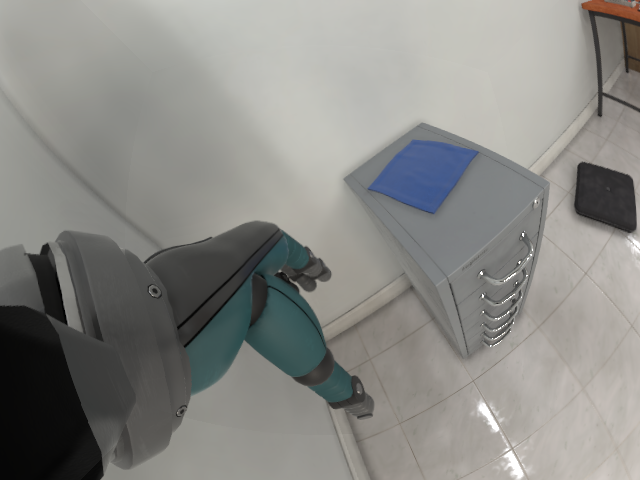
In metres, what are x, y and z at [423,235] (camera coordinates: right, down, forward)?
(0.173, -0.008, 0.390)

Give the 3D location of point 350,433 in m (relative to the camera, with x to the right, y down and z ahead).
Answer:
(0.115, 0.731, 0.734)

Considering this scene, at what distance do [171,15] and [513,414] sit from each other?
4.577 feet

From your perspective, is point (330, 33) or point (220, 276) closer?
point (220, 276)

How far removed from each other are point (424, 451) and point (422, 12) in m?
1.313

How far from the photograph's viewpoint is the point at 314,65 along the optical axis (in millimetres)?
458

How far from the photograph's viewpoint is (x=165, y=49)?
0.340 m

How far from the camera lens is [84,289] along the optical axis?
1.22 inches

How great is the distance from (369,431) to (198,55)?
123.5 centimetres

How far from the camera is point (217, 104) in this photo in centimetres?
45.4

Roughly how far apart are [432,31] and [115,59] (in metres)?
0.774

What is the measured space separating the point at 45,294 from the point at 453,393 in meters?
0.957

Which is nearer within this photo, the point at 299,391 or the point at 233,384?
the point at 233,384

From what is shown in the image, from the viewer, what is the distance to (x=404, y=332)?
0.905 m

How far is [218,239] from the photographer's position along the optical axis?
0.305 feet

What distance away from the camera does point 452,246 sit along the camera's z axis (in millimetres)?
346

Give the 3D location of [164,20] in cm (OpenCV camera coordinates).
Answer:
(-32.6, -46.0, 29.8)

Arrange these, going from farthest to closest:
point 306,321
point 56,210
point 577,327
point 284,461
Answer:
point 577,327 → point 284,461 → point 56,210 → point 306,321

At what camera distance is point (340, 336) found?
1063 mm

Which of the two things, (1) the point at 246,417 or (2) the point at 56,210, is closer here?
(2) the point at 56,210

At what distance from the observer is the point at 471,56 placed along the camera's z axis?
0.499 metres

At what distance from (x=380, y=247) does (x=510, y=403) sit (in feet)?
2.382

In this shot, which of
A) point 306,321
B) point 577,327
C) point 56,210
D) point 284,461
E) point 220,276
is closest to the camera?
point 220,276
